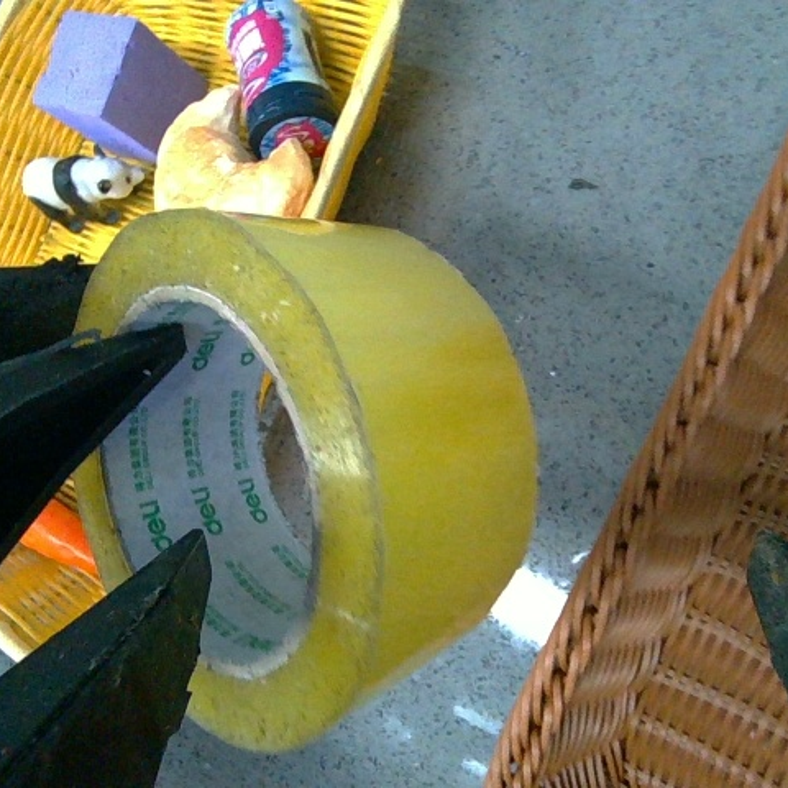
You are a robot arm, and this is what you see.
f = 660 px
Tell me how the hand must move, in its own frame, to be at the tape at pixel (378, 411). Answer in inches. Measured from the fingertips in the gripper frame, the tape lies 0.5 inches to the left, 0.6 inches up and 0.6 inches forward.
